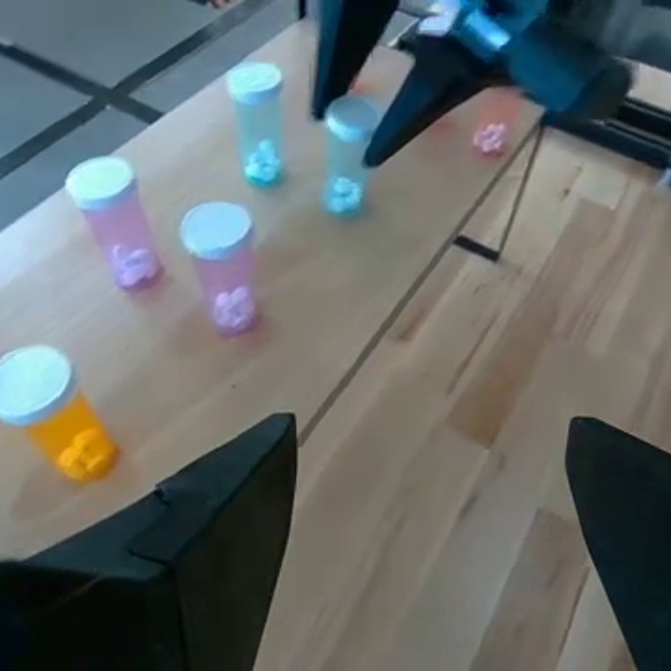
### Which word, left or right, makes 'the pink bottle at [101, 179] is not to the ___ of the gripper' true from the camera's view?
right

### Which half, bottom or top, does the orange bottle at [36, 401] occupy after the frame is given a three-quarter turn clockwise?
bottom

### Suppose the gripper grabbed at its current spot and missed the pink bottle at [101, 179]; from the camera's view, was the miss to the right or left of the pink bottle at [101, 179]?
right

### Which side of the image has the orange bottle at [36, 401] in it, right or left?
left

